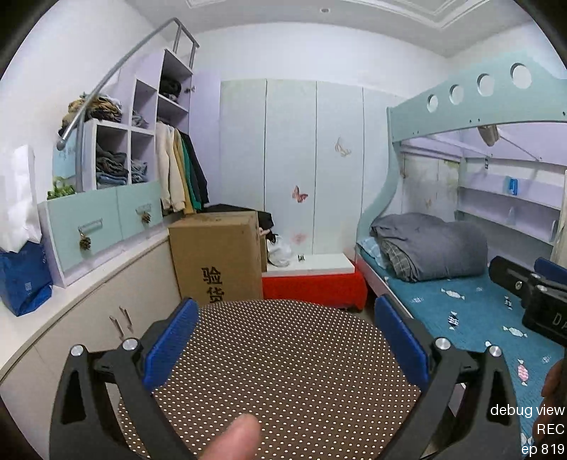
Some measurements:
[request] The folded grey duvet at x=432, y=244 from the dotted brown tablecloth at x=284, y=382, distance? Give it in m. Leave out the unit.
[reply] 1.29
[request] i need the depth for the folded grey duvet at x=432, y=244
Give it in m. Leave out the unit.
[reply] 1.17
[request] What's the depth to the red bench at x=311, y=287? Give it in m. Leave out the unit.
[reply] 1.51
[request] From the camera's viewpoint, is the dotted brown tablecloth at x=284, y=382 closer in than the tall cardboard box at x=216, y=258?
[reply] Yes
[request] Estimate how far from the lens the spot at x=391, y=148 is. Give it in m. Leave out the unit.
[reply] 1.57
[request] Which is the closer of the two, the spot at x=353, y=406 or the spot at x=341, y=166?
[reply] spot at x=353, y=406
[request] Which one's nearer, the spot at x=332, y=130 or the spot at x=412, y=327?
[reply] spot at x=412, y=327
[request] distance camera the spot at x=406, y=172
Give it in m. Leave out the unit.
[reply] 1.64
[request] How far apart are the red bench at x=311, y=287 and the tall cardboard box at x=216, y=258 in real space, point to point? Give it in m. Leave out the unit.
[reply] 0.74
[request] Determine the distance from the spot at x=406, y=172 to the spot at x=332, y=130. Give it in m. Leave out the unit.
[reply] 0.75
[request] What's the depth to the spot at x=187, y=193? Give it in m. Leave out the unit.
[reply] 1.20
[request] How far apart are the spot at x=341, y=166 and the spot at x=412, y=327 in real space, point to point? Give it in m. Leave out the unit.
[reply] 1.72
